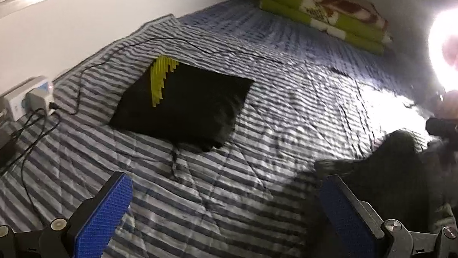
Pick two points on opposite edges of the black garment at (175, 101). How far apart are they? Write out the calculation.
True size ≈ 23.9 cm
Edge pixels: (126, 88), (236, 119)
Size in the image = √((236 - 126)² + (119 - 88)²) = 114 px
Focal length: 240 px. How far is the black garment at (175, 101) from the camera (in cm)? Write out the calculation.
Depth = focal length · true size / size in the image = 240 · 23.9 / 114 = 50.3 cm
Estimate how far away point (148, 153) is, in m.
0.371
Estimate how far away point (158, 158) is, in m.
0.366
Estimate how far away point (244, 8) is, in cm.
136.1
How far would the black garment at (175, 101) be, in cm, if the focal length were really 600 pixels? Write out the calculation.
Depth = focal length · true size / size in the image = 600 · 23.9 / 114 = 125.8 cm
